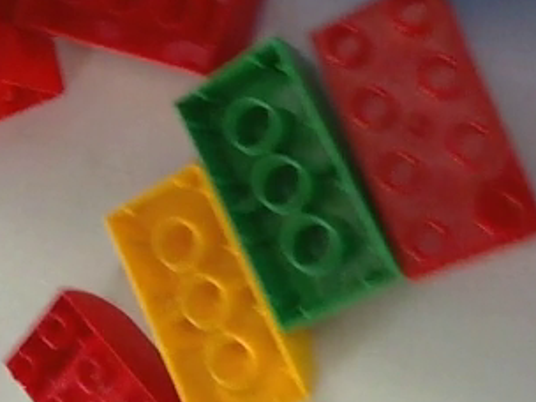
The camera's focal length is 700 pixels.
1. Within the camera frame, is the yellow brick at (238, 371) situated up or down from the green brick at (300, 215)?
down
2. Does the yellow brick at (238, 371) need to move down or up in the image so that it reaches the red lego at (454, 198)?
up
3. Does the red lego at (454, 198) stay within the width that fits between gripper fingers opened to 10 millimetres? Reply YES or NO.
NO
4. From this view, does the green brick at (300, 215) appear wider than 18 millimetres? Reply YES or NO.
YES
5. For the yellow brick at (238, 371) to end up at the red lego at (454, 198), does it shift right or left?
right
